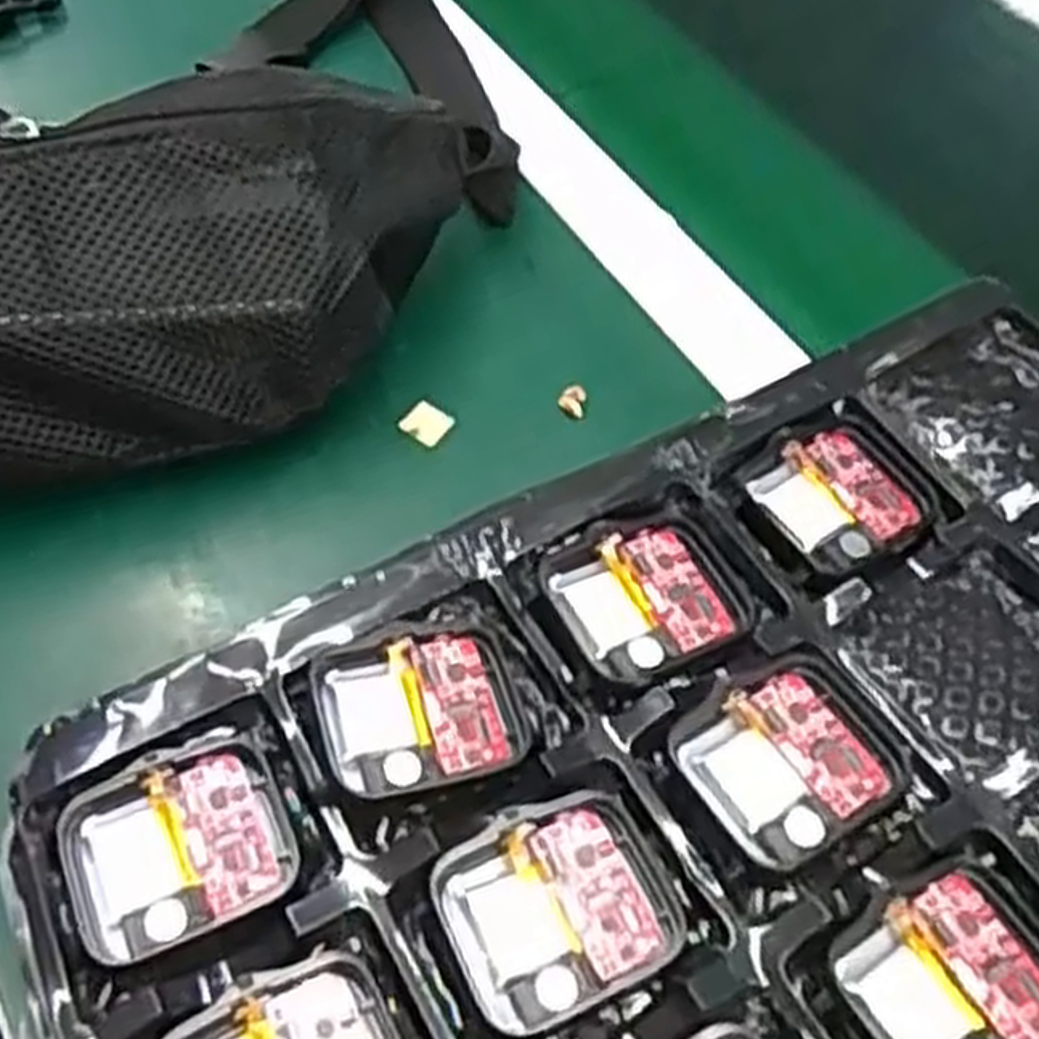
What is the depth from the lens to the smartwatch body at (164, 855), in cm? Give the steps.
Opposite edges: (70, 901), (284, 806)
Real span parallel to the image plane ≈ 4.7 cm
Span in the image = √((284 - 70)² + (901 - 806)²) = 234 px
Focal length ≈ 1250 px
Depth = focal length · real span / span in the image = 1250 · 4.7 / 234 = 25.1 cm
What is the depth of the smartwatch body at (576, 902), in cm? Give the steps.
Opposite edges: (460, 971), (660, 865)
Real span parallel to the image plane ≈ 4.4 cm
Span in the image = √((660 - 460)² + (971 - 865)²) = 226 px
Depth = focal length · real span / span in the image = 1250 · 4.4 / 226 = 24.3 cm
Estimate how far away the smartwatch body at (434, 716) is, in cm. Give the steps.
Opposite edges: (321, 739), (511, 688)
Real span parallel to the image plane ≈ 4.2 cm
Span in the image = √((511 - 321)² + (739 - 688)²) = 197 px
Depth = focal length · real span / span in the image = 1250 · 4.2 / 197 = 26.6 cm
